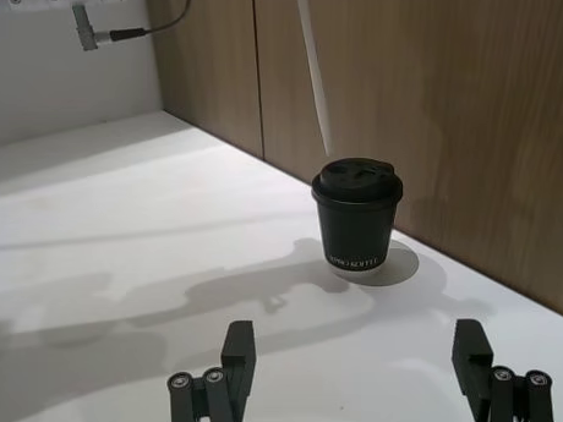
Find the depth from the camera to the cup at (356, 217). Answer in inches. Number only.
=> 17.6
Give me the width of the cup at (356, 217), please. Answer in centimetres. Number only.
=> 7.3
